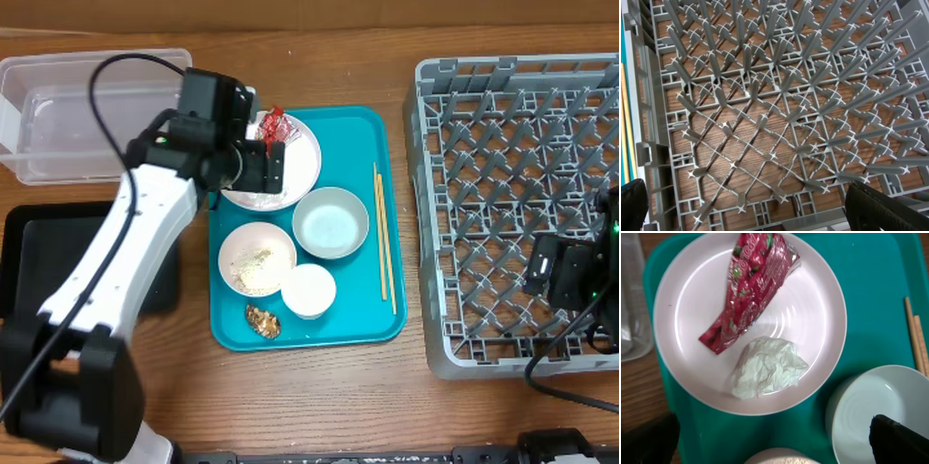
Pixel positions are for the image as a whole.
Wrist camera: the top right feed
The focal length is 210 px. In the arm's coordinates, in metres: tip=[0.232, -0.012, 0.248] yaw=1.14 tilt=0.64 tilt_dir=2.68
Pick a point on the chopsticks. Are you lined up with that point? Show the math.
Chopsticks: pixel (622, 116)
Where the gripper would land, going straight down: (743, 168)
Error right in the picture ≈ -0.211 m
Error up in the picture ≈ 0.087 m
Picture right, in the arm's axes = (cos(yaw), sin(yaw)) = (cos(1.14), sin(1.14)) = (0.418, 0.909)
Picture up, in the arm's axes = (-sin(yaw), cos(yaw)) = (-0.909, 0.418)
Move = error right × picture right + error up × picture up = -0.211 × (0.418, 0.909) + 0.087 × (-0.909, 0.418) = (-0.167, -0.155) m
Target = tip + move = (0.232, -0.012) + (-0.167, -0.155) = (0.065, -0.167) m
Length of the move = √((-0.167)² + (-0.155)²) = 0.228 m
Lined up (within 0.02 m)? 0.228 ≥ 0.02, so no
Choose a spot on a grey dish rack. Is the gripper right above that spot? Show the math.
Grey dish rack: pixel (786, 116)
Where the gripper would land, going straight down: (743, 168)
Error right in the picture ≈ 0.071 m
Error up in the picture ≈ 0.087 m
Picture right, in the arm's axes = (cos(yaw), sin(yaw)) = (cos(1.14), sin(1.14)) = (0.418, 0.909)
Picture up, in the arm's axes = (-sin(yaw), cos(yaw)) = (-0.909, 0.418)
Move = error right × picture right + error up × picture up = 0.071 × (0.418, 0.909) + 0.087 × (-0.909, 0.418) = (-0.049, 0.101) m
Target = tip + move = (0.232, -0.012) + (-0.049, 0.101) = (0.183, 0.089) m
Length of the move = √((-0.049)² + 0.101²) = 0.112 m
Lined up (within 0.02 m)? 0.112 ≥ 0.02, so no
